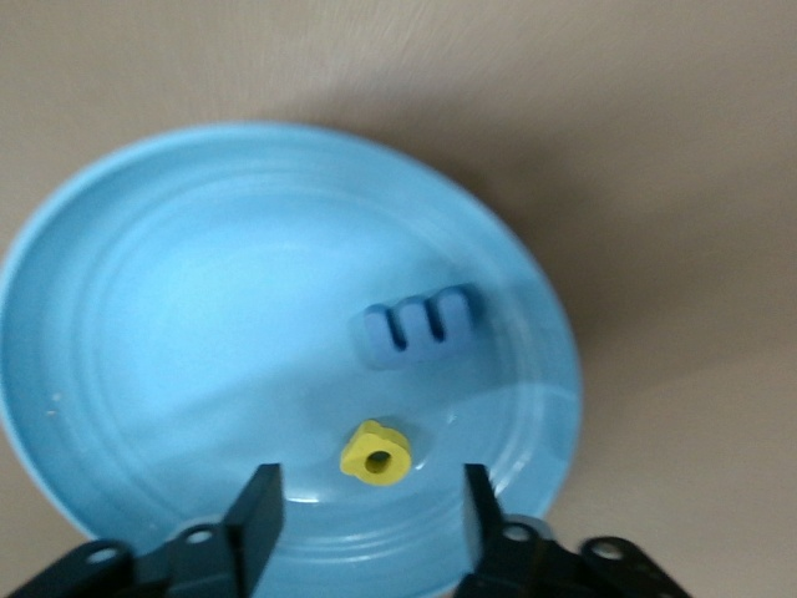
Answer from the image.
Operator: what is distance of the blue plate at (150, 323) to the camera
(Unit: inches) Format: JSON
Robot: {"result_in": 6.8}
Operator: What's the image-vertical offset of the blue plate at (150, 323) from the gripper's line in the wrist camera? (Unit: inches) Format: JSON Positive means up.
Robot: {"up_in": 2.1}
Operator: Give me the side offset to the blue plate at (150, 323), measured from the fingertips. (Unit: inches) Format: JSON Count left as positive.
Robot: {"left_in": 3.2}
